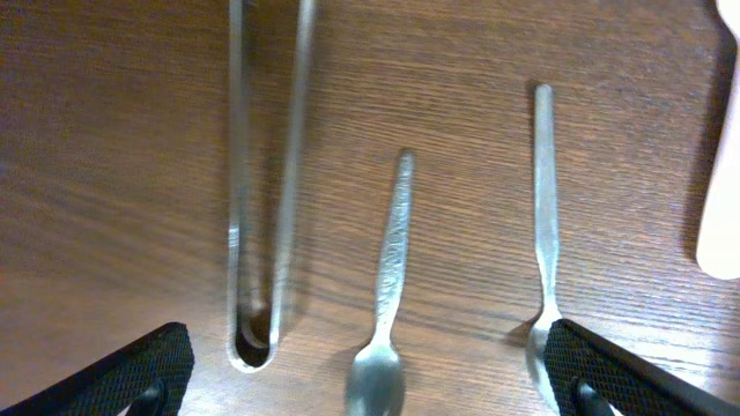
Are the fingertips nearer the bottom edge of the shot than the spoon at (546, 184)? Yes.
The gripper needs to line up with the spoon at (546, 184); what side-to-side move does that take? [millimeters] Right: 76 mm.
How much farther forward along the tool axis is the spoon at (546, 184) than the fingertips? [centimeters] 7.9 cm.
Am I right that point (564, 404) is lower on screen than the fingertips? Yes.
